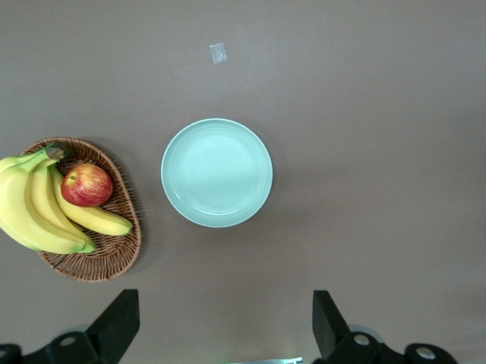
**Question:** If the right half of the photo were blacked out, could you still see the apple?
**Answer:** yes

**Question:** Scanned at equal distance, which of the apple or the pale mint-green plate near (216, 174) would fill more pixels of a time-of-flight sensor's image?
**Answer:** the pale mint-green plate

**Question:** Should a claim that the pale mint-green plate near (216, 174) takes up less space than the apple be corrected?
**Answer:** yes

